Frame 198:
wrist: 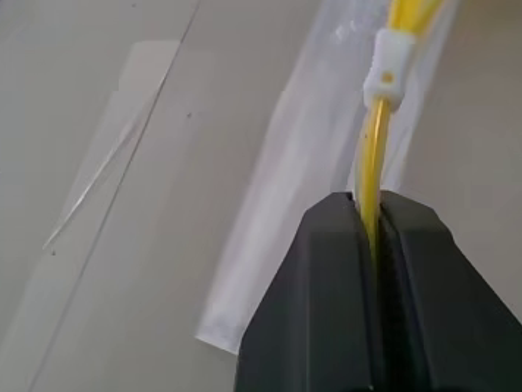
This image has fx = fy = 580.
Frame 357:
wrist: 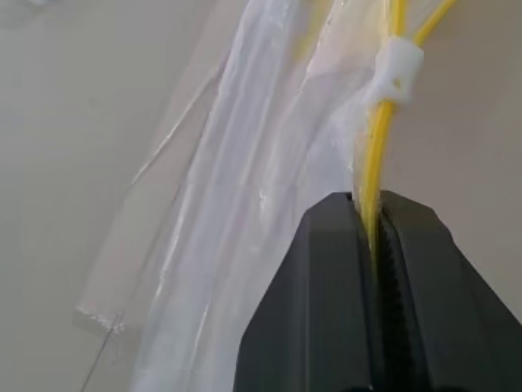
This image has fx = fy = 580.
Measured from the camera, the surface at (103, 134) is 290 millimetres away.
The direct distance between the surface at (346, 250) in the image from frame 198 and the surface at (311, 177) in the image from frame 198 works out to 130 millimetres.
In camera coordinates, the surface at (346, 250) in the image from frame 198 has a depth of 76 millimetres.
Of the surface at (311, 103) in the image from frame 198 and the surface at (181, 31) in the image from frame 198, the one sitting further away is the surface at (181, 31) in the image from frame 198.
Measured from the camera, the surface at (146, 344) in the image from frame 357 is 218 millimetres away.
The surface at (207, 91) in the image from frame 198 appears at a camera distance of 253 millimetres.
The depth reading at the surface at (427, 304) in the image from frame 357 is 66 millimetres.
